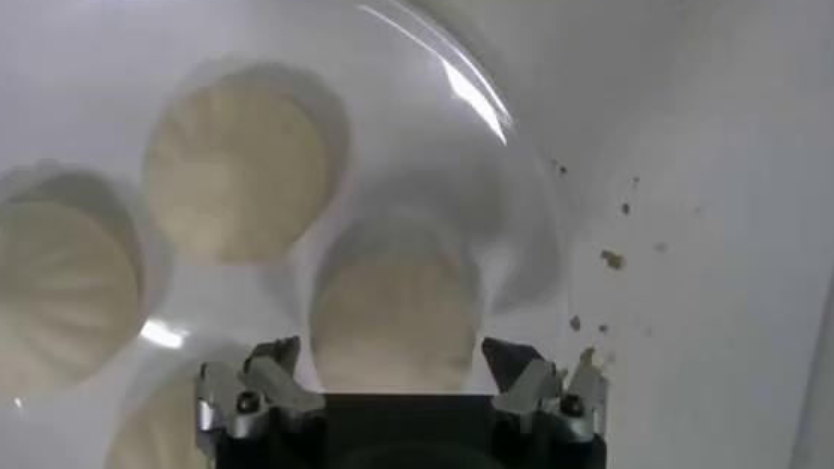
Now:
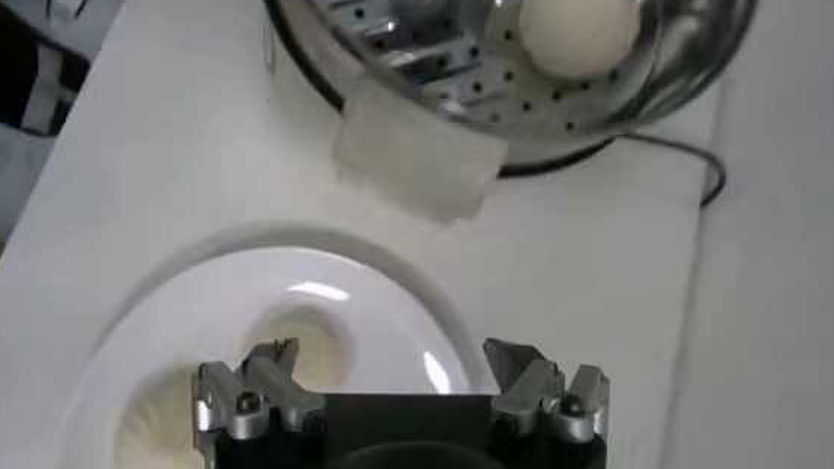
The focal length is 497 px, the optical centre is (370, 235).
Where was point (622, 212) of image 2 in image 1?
out of view
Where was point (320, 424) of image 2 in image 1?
on the gripper
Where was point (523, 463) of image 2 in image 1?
on the gripper
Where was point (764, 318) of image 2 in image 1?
out of view
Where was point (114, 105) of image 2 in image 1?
out of view
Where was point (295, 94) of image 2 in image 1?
out of view
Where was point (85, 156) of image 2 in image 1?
out of view
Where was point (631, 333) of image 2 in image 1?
[802, 109]
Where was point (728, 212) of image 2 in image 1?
out of view
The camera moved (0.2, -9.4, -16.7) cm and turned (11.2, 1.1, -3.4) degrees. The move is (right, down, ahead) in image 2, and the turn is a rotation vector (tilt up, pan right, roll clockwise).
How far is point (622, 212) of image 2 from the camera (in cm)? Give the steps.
Match in image 1: out of view, so can't triangulate
Depth ≈ 49.0 cm
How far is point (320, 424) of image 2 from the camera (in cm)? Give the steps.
Match in image 1: it moves with the camera, so can't triangulate
Depth ≈ 14.8 cm
